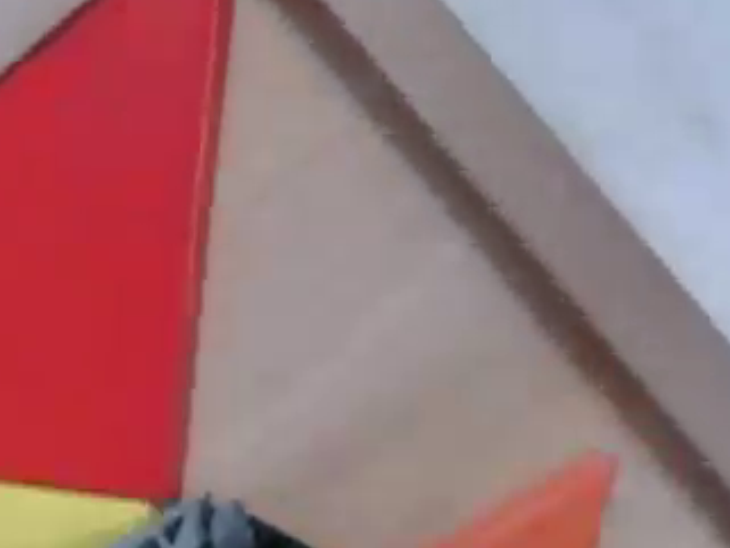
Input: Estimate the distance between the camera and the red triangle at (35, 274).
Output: 4.4 inches
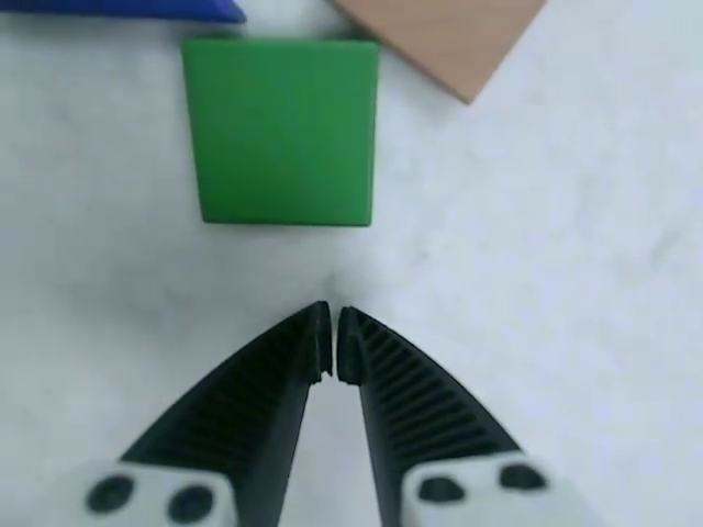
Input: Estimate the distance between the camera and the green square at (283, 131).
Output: 3.8 inches
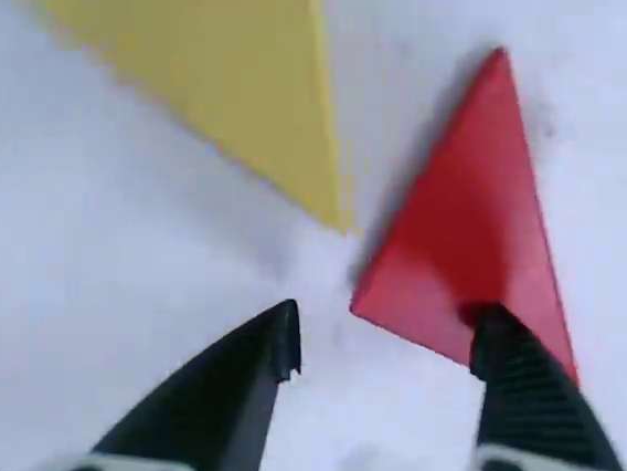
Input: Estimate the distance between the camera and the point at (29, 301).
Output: 6.6 inches
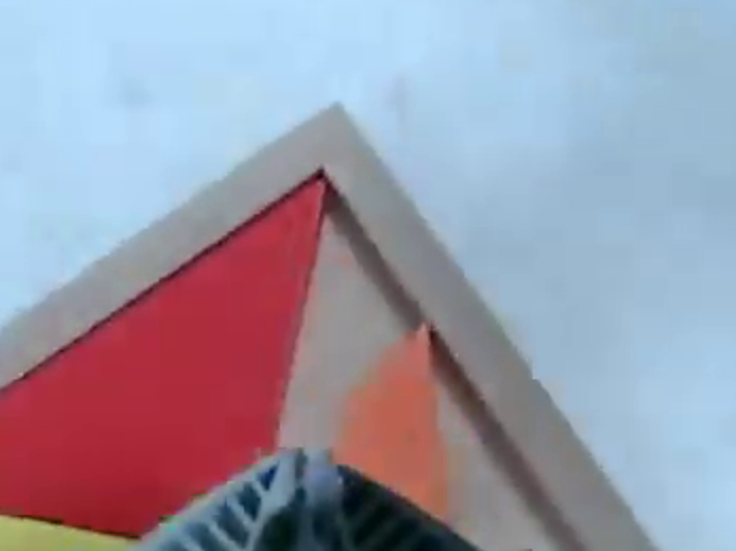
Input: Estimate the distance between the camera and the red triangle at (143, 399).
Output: 6.7 inches
